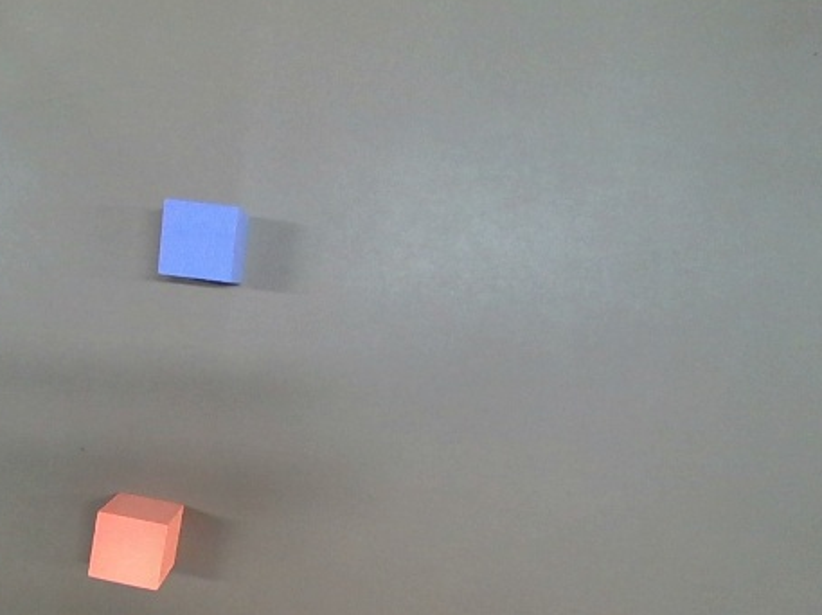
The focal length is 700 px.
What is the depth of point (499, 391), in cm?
62.1
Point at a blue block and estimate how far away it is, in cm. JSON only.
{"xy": [204, 234], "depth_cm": 55.5}
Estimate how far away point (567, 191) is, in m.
0.592
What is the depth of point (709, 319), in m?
0.603
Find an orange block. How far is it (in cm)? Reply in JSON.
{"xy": [135, 529], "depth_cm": 59.4}
